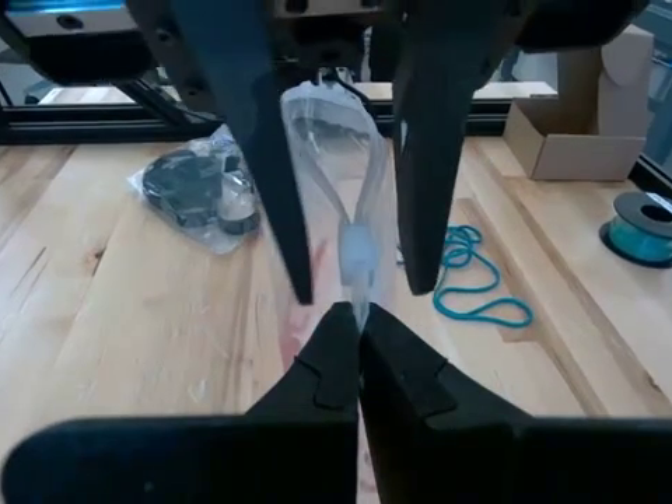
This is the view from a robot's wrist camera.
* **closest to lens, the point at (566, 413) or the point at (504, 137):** the point at (566, 413)
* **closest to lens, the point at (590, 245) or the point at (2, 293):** the point at (2, 293)
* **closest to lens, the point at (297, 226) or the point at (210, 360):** the point at (297, 226)
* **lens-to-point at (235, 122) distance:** 101 mm
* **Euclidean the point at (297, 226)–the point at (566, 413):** 258 mm
